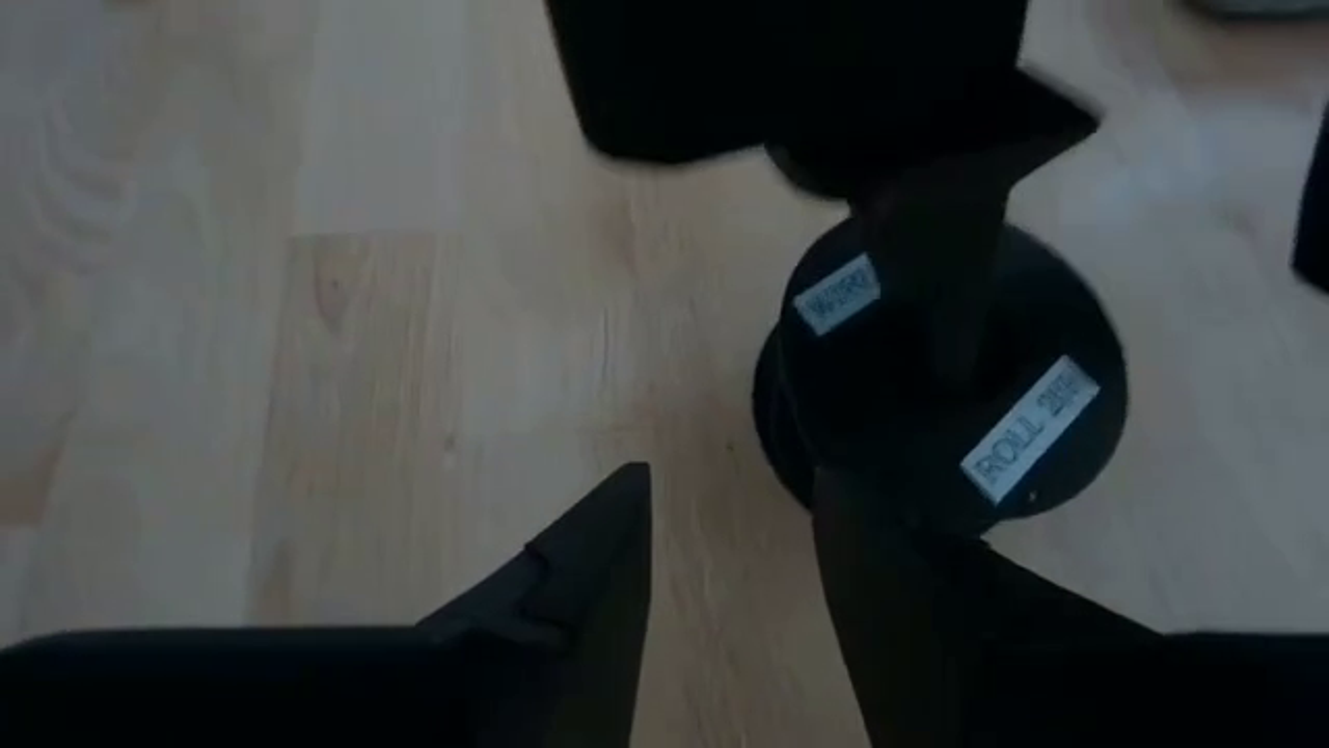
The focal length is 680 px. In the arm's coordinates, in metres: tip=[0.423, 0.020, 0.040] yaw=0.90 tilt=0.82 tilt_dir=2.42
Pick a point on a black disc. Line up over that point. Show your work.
Black disc: pixel (898, 429)
Spot straight below the gripper: (709, 546)
Error right in the picture ≈ 0.032 m
Error up in the picture ≈ 0.015 m
Picture right, in the arm's axes = (cos(yaw), sin(yaw)) = (cos(0.90), sin(0.90)) = (0.622, 0.783)
Picture up, in the arm's axes = (-sin(yaw), cos(yaw)) = (-0.783, 0.622)
Move = error right × picture right + error up × picture up = 0.032 × (0.622, 0.783) + 0.015 × (-0.783, 0.622) = (0.008, 0.034) m
Goal = tip + move = (0.423, 0.020) + (0.008, 0.034) = (0.431, 0.054) m
Length of the move = √(0.008² + 0.034²) = 0.035 m
Lined up to begin with (within 0.02 m)? 0.035 ≥ 0.02, so no
